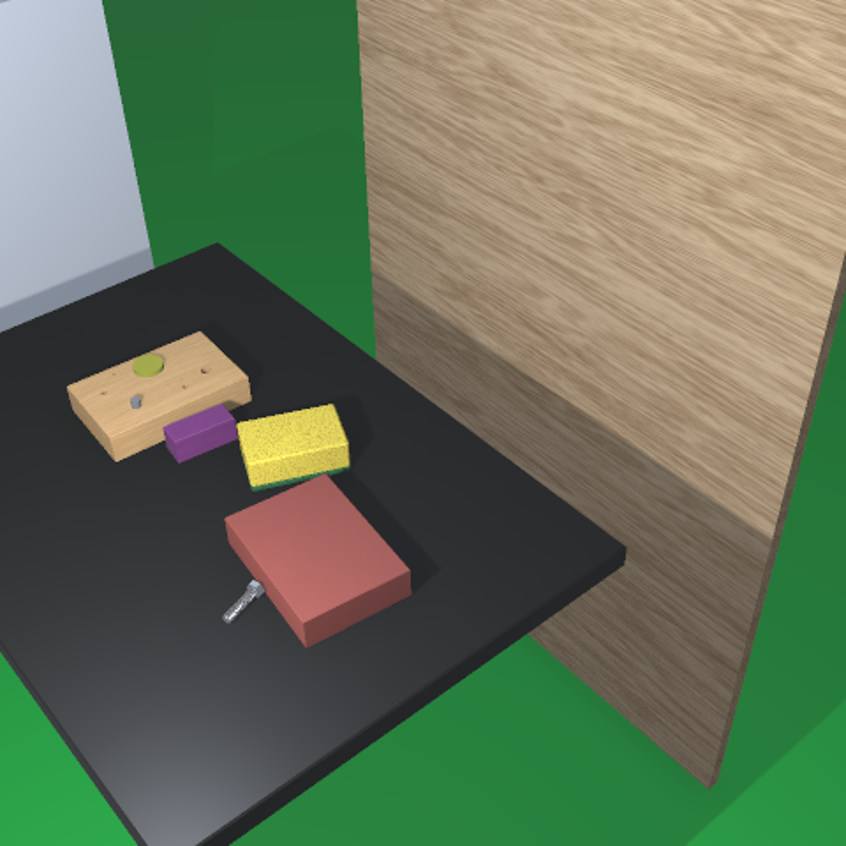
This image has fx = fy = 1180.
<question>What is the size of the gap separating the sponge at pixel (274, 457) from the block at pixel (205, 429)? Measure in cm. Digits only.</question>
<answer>1.8</answer>
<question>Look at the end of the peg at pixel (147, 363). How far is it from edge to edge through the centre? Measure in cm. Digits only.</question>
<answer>3.5</answer>
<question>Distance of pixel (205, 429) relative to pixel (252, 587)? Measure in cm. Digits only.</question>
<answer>22.6</answer>
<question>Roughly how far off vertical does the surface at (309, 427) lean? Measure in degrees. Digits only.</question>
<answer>90</answer>
